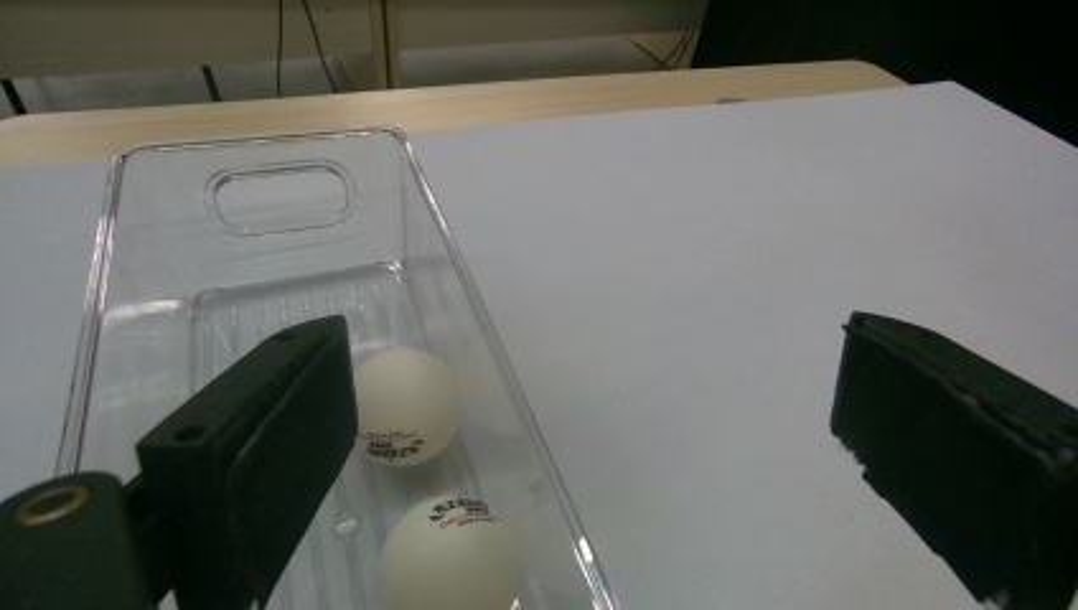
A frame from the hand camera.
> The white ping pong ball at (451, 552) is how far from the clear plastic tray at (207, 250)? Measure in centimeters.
Approximately 17.3 cm.
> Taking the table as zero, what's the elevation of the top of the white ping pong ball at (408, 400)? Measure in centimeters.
Approximately 4.6 cm.
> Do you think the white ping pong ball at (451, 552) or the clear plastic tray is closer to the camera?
The white ping pong ball.
